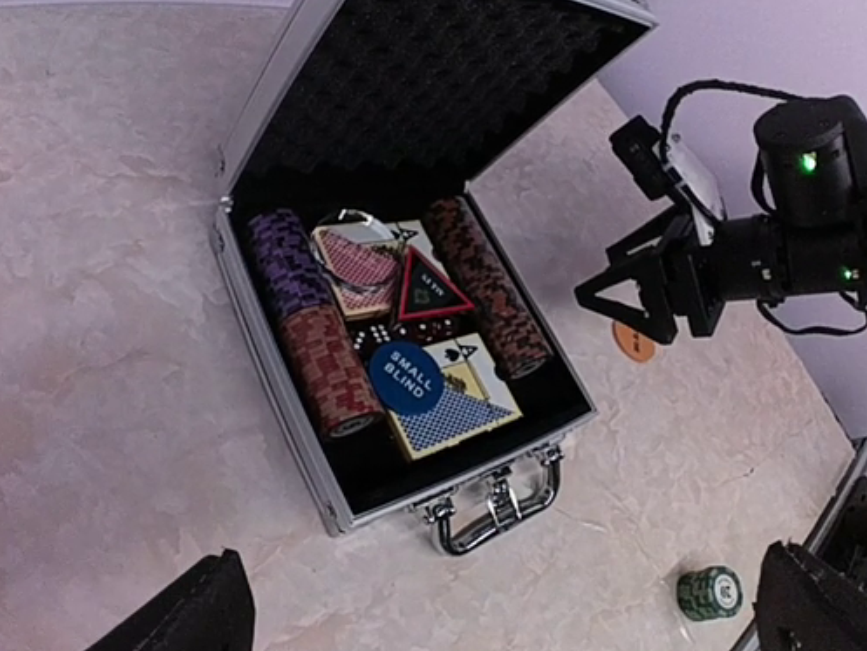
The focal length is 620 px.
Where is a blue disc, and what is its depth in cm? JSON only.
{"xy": [409, 381], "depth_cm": 35.9}
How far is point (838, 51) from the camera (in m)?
0.68
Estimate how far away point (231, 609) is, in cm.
8.7
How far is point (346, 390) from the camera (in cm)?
31.6
